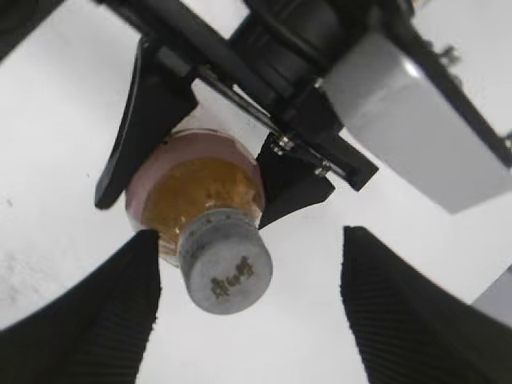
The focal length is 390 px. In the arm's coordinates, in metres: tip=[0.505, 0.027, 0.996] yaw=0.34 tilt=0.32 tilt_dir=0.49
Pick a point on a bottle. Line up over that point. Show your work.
Bottle: pixel (200, 188)
Spot straight below the gripper: (241, 239)
Error right in the image ≈ -0.007 m
Error up in the image ≈ 0.005 m
Image right, in the arm's axes = (cos(yaw), sin(yaw)) = (cos(0.34), sin(0.34)) = (0.943, 0.333)
Image up, in the arm's axes = (-sin(yaw), cos(yaw)) = (-0.333, 0.943)
Move = error right × image right + error up × image up = -0.007 × (0.943, 0.333) + 0.005 × (-0.333, 0.943) = (-0.008, 0.002) m
Goal = tip + move = (0.505, 0.027) + (-0.008, 0.002) = (0.497, 0.029) m
Length of the move = √((-0.008)² + 0.002²) = 0.008 m
Lined up before moving (within 0.02 m)? 0.008 < 0.02, so yes
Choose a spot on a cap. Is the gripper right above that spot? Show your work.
Cap: pixel (226, 260)
Spot straight below the gripper: (241, 239)
Error right in the image ≈ -0.007 m
Error up in the image ≈ -0.004 m
Image right, in the arm's axes = (cos(yaw), sin(yaw)) = (cos(0.34), sin(0.34)) = (0.943, 0.333)
Image up, in the arm's axes = (-sin(yaw), cos(yaw)) = (-0.333, 0.943)
Move = error right × image right + error up × image up = -0.007 × (0.943, 0.333) + (-0.004) × (-0.333, 0.943) = (-0.005, -0.006) m
Goal = tip + move = (0.505, 0.027) + (-0.005, -0.006) = (0.500, 0.021) m
Length of the move = √((-0.005)² + (-0.006)²) = 0.008 m
Lined up (within 0.02 m)? 0.008 < 0.02, so yes
